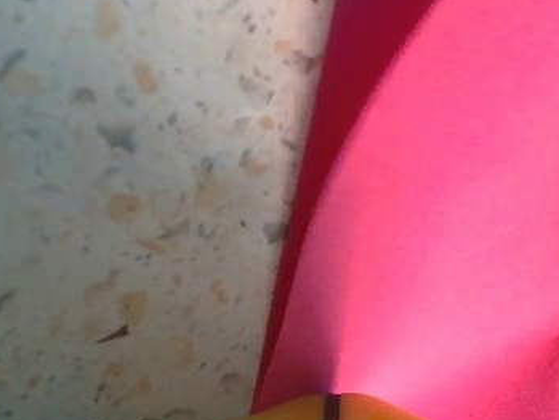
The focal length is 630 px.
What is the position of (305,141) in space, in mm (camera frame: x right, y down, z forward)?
(3, -7, 66)

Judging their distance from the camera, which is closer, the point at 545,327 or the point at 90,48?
the point at 90,48

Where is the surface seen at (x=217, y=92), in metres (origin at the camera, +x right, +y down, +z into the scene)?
(-0.006, -0.010, 0.056)

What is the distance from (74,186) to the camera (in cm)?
5.2

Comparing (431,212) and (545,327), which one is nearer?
(431,212)

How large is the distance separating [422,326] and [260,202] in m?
0.05

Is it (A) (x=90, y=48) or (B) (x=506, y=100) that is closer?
(A) (x=90, y=48)

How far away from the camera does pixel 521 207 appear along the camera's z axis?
0.10 m

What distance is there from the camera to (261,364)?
0.08m

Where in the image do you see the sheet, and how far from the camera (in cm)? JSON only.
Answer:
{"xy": [492, 135], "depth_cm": 8.5}

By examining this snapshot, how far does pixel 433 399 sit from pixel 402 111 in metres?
0.07

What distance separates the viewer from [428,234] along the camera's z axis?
0.286 feet

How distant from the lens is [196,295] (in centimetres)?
6.6

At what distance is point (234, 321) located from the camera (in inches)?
2.83

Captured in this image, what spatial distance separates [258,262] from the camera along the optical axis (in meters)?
0.07

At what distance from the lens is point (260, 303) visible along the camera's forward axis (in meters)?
0.07
